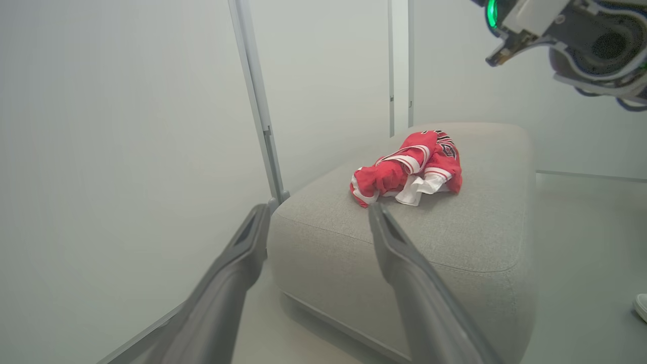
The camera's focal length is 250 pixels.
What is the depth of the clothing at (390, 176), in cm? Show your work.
Real size ≈ 23.4 cm
Opposite edges: (350, 189), (459, 156)
Apparent size = √((459 − 350)² + (189 − 156)²) = 114 px
Distance from the camera = focal length × real size / apparent size = 250 × 23.4 / 114 = 51.3 cm
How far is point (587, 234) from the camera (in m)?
0.78
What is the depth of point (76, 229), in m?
0.48
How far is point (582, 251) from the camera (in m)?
0.72
